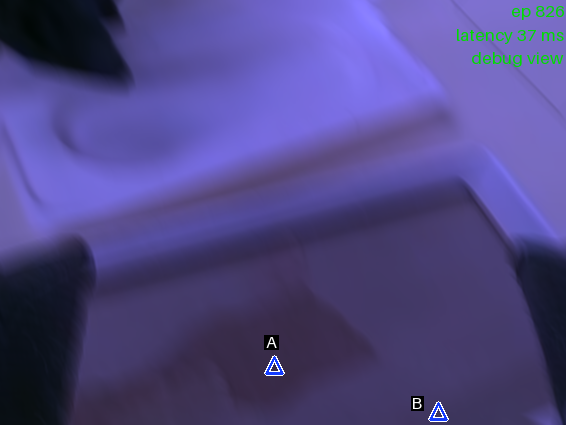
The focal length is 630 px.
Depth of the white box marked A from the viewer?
~18.6 cm

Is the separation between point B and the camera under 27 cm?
yes

